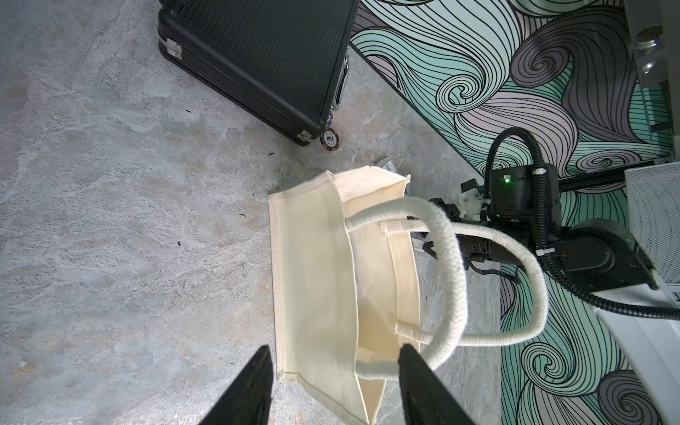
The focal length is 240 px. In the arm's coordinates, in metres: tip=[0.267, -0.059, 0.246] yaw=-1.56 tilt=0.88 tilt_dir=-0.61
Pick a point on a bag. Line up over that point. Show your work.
Bag: at (343, 263)
Going straight down, the gripper lands at: (220, 298)
Gap right in the image: about 0.079 m
Gap up in the image: about 0.035 m
Image right, in the arm's axes = (cos(yaw), sin(yaw)) = (cos(-1.56), sin(-1.56)) = (0.011, -1.000)
Image up, in the arm's axes = (-sin(yaw), cos(yaw)) = (1.000, 0.011)
Move = gap right * image right + gap up * image up = 0.079 * (0.011, -1.000) + 0.035 * (1.000, 0.011) = (0.036, -0.079) m
Target = tip + move = (0.267, -0.059) + (0.036, -0.079) = (0.303, -0.138) m
Length of the move = sqrt(0.036^2 + (-0.079)^2) = 0.087 m
Already lined up (within 0.02 m)? 0.087 >= 0.02, so no
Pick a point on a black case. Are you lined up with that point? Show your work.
Black case: at (265, 50)
Going straight down, the gripper lands at: (220, 298)
Gap right in the image: about 0.017 m
Gap up in the image: about 0.291 m
Image right, in the arm's axes = (cos(yaw), sin(yaw)) = (cos(-1.56), sin(-1.56)) = (0.011, -1.000)
Image up, in the arm's axes = (-sin(yaw), cos(yaw)) = (1.000, 0.011)
Move = gap right * image right + gap up * image up = 0.017 * (0.011, -1.000) + 0.291 * (1.000, 0.011) = (0.291, -0.014) m
Target = tip + move = (0.267, -0.059) + (0.291, -0.014) = (0.558, -0.073) m
Length of the move = sqrt(0.291^2 + (-0.014)^2) = 0.291 m
Lined up (within 0.02 m)? 0.291 >= 0.02, so no
